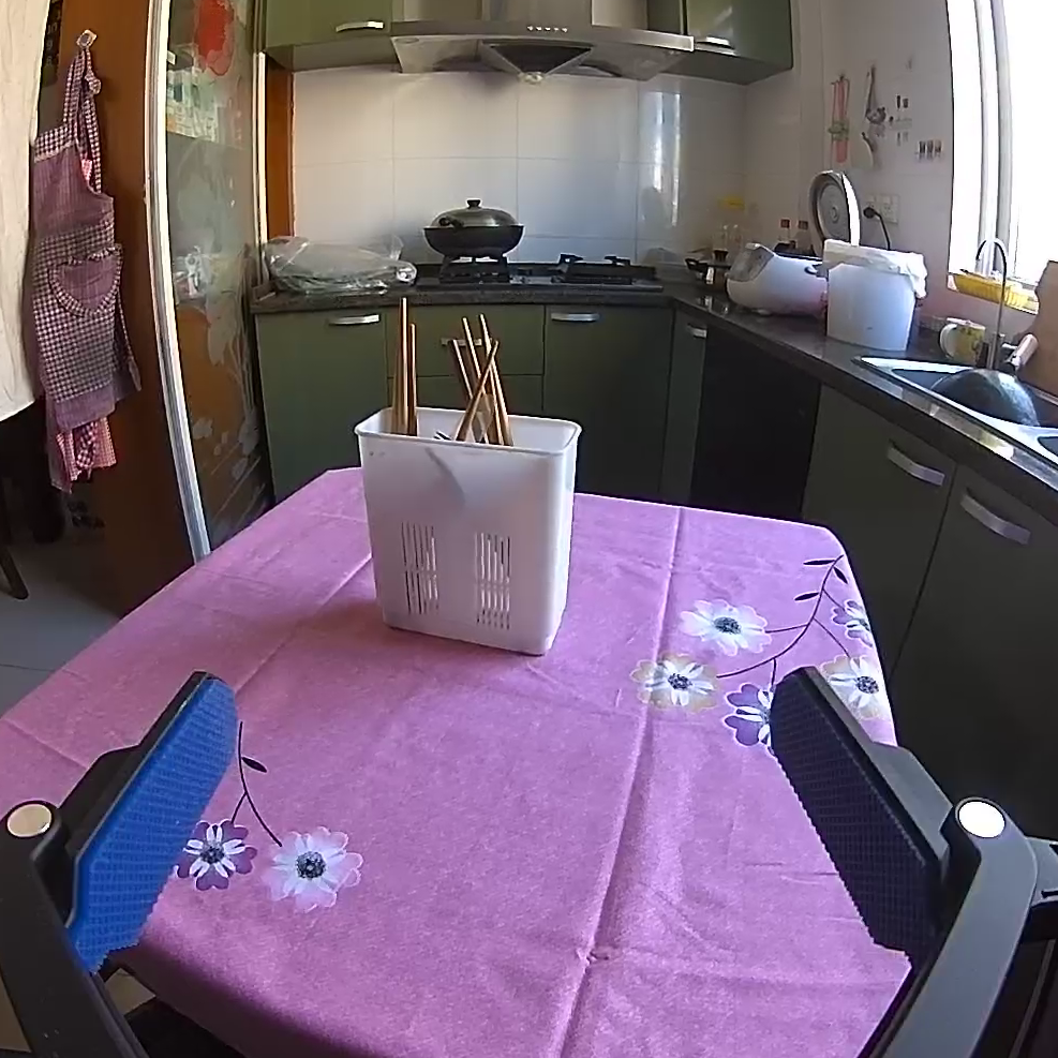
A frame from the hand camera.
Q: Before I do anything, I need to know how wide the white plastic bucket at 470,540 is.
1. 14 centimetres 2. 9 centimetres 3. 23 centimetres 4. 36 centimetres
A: 1
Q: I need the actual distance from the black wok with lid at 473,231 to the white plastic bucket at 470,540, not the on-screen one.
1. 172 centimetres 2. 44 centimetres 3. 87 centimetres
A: 1
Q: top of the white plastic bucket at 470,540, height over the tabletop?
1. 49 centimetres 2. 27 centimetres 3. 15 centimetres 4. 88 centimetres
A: 3
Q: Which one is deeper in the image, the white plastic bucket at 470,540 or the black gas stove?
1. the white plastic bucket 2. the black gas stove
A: 2
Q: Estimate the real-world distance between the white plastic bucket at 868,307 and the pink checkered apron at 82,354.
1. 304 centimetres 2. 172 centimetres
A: 2
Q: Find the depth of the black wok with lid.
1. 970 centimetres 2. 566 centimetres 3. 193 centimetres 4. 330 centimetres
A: 3
